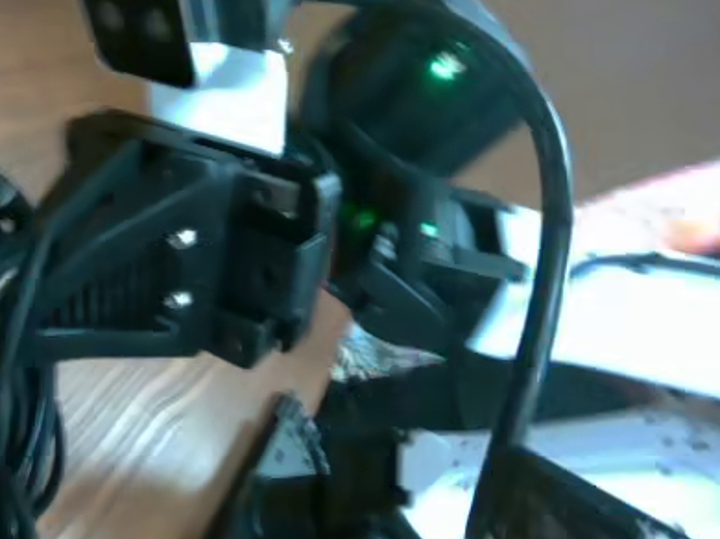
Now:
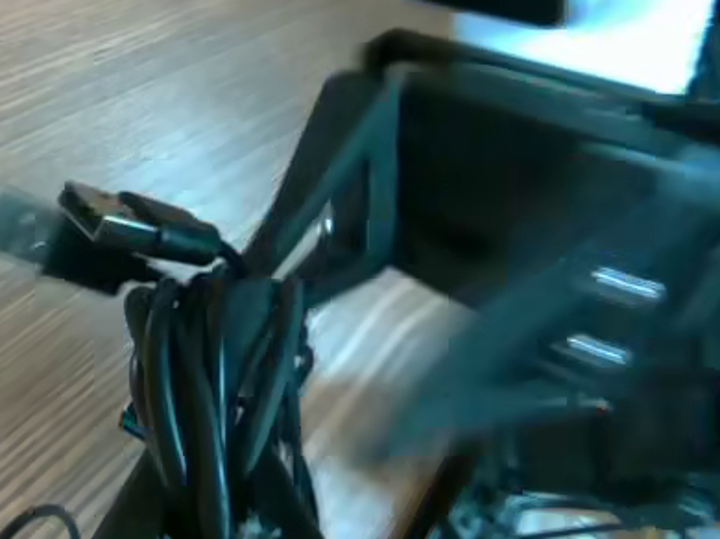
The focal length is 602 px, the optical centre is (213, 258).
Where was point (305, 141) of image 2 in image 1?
moved
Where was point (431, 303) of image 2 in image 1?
[189, 393]
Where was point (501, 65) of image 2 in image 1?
moved
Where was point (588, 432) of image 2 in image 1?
[312, 495]
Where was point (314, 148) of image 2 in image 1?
moved
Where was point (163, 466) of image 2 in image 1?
on the gripper
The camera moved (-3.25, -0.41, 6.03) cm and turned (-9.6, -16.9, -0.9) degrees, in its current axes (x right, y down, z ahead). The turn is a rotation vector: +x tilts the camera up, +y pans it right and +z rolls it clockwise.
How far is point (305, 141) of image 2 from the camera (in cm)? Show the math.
In image 1: it moved, so can't triangulate
Depth by eye: about 15.3 cm
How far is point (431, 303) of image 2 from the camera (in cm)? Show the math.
In image 1: (189, 393)
Lens distortion: small
Without the rotation = (189, 393) rotated by (9.6, 16.9, 0.9) degrees = (367, 293)
Parallax in x = 367 - 431 = -64 px
Pixels from centre = 367 - 213 = 154 px
Depth = (focal length * move right - pixels from centre * move ahead) / parallax = (602 * (-3.25) - 154 * 6.03) / (-64) = (-1956.5 - 928.62) / (-64) = -2885.12 / (-64) = 45.1 cm
